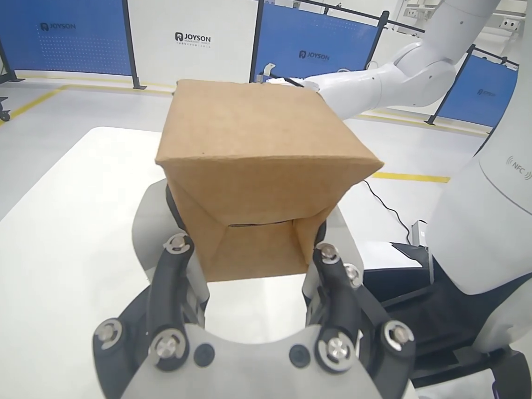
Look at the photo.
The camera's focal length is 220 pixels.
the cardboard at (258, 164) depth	0.073 m
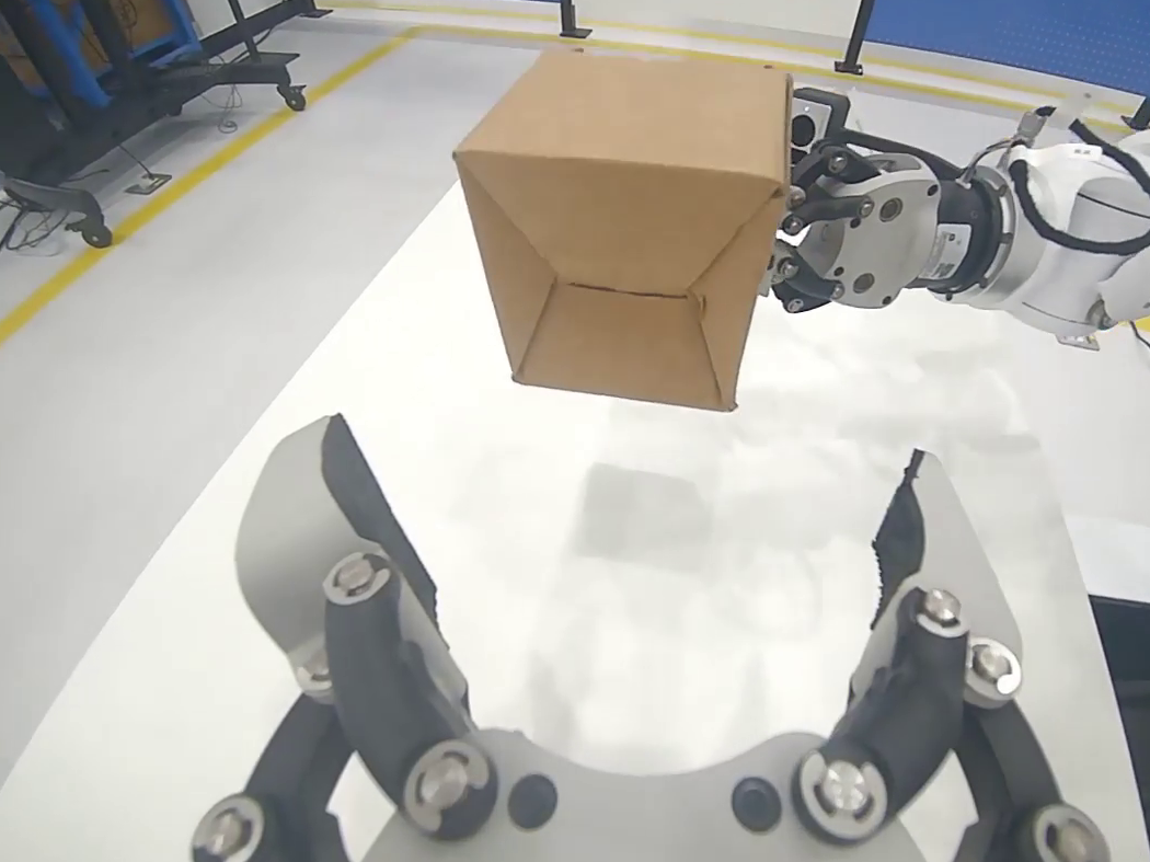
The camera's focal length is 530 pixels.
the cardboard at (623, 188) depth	0.126 m
